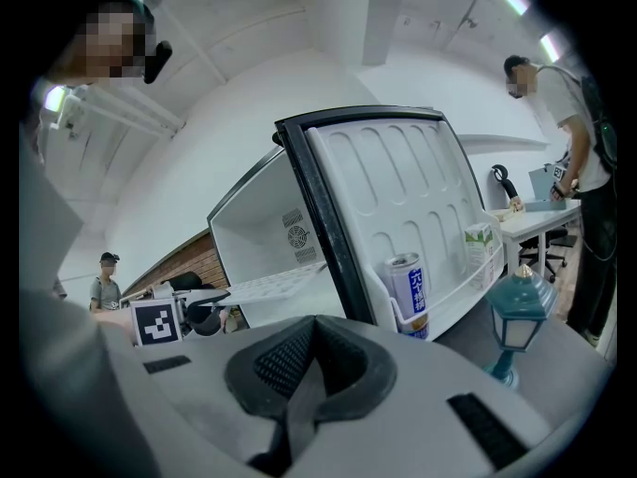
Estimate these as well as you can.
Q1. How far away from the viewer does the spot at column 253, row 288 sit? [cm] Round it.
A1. ~24 centimetres

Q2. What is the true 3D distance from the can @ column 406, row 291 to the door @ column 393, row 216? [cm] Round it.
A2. ~11 centimetres

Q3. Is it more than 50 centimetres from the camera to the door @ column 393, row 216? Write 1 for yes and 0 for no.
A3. 0

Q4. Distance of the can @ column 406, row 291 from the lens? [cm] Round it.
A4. ~15 centimetres

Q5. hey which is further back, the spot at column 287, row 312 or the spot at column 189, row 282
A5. the spot at column 189, row 282

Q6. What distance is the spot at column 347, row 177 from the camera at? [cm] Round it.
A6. ~20 centimetres

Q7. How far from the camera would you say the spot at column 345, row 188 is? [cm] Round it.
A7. ~20 centimetres

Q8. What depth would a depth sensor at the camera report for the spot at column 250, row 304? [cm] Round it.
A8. ~44 centimetres

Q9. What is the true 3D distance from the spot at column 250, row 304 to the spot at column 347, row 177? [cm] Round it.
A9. ~49 centimetres

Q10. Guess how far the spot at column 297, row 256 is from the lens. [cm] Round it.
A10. ~53 centimetres

